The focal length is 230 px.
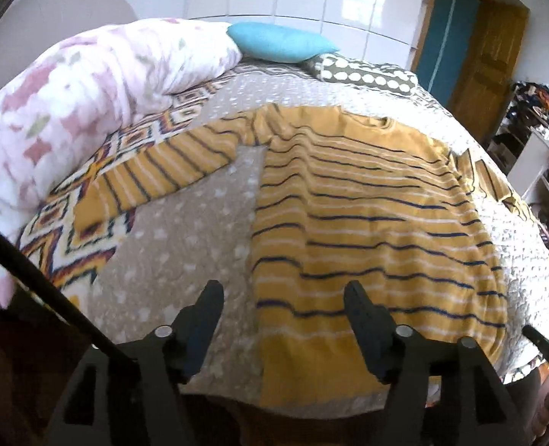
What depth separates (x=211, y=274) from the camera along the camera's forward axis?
22.0 centimetres

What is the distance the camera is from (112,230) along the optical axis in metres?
0.250

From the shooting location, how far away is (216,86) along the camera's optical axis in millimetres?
642

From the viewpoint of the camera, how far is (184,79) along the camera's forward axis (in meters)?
0.516

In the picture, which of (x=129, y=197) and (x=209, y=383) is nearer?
(x=209, y=383)

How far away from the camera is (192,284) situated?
0.209m

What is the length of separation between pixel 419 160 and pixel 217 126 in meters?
0.394

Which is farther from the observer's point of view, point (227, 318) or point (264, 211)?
point (264, 211)

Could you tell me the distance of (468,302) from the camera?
0.194 metres

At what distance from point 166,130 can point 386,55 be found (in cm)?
225.6

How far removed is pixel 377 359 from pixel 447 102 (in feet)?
12.821

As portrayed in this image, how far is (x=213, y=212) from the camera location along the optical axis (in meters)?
0.283

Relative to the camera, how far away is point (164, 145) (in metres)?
0.368

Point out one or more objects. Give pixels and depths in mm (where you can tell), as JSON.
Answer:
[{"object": "brown wooden door", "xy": [484, 51]}, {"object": "bunched pink floral duvet", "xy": [81, 94]}, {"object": "plain teal cushion", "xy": [282, 42], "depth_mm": 671}]

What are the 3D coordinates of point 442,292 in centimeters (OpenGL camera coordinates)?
(18.4, -7.6, -20.1)

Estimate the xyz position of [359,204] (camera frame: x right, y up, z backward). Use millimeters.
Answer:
(109, 24, -288)

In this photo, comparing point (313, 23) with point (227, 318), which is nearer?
point (227, 318)

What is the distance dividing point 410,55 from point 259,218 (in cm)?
305.6
